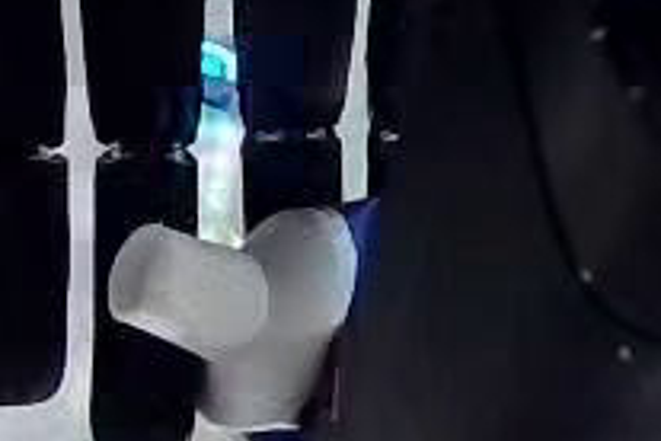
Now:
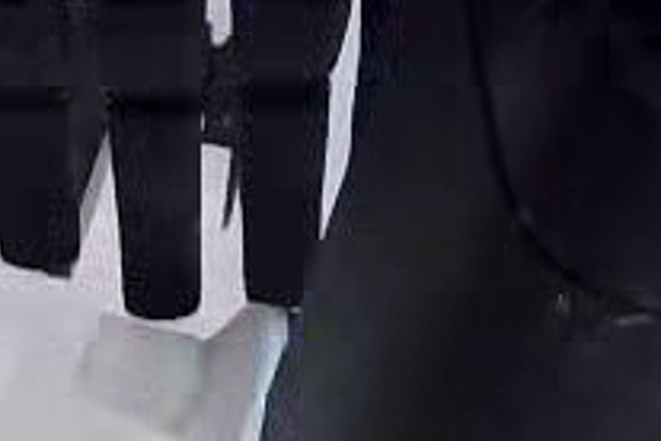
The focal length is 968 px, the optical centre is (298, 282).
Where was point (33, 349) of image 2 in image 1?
out of view
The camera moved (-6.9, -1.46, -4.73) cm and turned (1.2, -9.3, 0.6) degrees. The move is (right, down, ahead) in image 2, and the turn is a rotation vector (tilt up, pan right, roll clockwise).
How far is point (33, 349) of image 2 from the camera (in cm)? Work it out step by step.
Same point in image 1: out of view, so can't triangulate
Depth: about 55.8 cm
